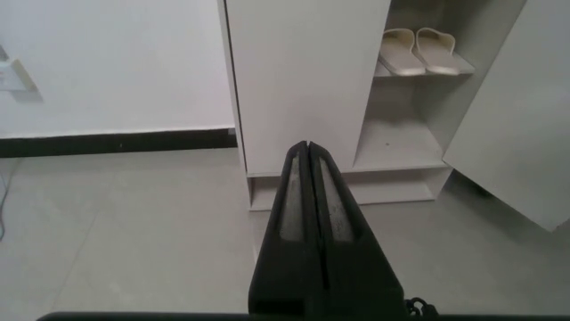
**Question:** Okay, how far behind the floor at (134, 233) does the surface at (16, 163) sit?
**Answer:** The surface at (16, 163) sits 184 mm further back.

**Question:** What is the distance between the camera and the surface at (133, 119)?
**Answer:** 980 mm or so.

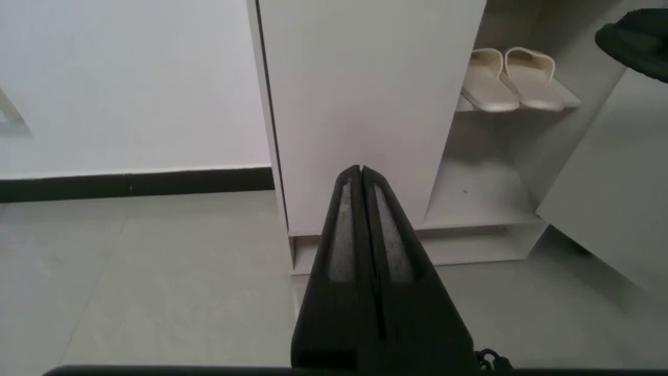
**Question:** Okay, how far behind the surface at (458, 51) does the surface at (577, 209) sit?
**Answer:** The surface at (577, 209) sits 199 mm further back.

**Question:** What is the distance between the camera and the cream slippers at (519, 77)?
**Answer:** 643 mm or so.

